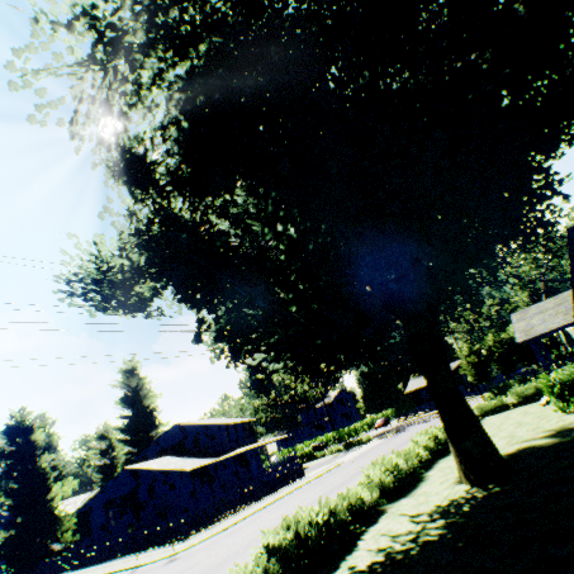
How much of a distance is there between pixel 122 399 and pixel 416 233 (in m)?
68.0

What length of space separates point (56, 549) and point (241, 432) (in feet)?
73.5

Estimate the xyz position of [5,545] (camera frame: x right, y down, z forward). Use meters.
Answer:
(-25.02, 23.15, 37.30)

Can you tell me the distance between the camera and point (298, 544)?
12594mm

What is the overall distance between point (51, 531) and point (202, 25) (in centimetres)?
4470

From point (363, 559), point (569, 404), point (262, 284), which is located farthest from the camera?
point (569, 404)

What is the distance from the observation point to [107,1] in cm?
972

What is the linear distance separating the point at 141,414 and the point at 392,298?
198 feet

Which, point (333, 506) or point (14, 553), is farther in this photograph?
point (14, 553)

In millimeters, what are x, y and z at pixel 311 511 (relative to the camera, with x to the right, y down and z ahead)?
(854, 7702, 13809)

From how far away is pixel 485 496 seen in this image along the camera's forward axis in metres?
13.1

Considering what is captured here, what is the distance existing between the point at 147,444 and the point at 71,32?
66.5 meters

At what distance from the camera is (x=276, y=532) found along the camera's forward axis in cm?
1325

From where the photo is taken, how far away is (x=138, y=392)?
69.5m

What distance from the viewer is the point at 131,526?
26.8m

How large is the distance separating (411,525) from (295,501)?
15.8 metres

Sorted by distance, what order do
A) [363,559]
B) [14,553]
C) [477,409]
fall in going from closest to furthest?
[363,559] < [477,409] < [14,553]

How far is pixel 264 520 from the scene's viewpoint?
2450 centimetres

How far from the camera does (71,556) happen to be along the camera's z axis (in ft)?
116

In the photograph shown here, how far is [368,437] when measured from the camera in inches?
2101

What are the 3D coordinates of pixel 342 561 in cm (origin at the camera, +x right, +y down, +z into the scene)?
(172, 837, 1219)

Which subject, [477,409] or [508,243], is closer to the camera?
[508,243]

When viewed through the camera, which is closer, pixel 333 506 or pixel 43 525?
pixel 333 506
